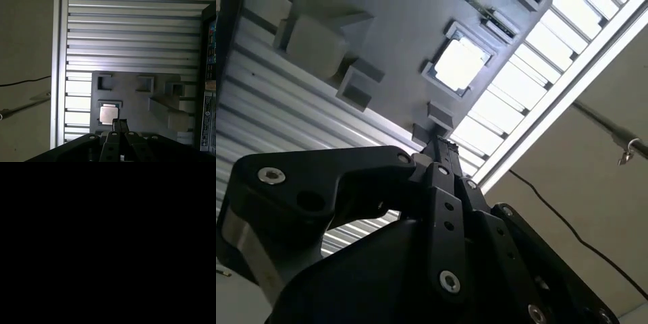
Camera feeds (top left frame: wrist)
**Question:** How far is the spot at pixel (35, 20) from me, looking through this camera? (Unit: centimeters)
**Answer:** Around 118.1 cm.

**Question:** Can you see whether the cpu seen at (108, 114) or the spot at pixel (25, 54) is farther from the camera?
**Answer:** The spot at pixel (25, 54).

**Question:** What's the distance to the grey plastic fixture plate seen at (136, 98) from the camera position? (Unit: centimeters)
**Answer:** Around 33.7 cm.

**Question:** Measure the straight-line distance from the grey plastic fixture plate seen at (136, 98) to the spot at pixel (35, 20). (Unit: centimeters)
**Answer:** Around 122.8 cm.

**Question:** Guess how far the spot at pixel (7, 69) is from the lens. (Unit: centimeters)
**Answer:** Around 118.9 cm.

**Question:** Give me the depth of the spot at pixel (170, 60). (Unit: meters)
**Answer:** Around 0.339 m.

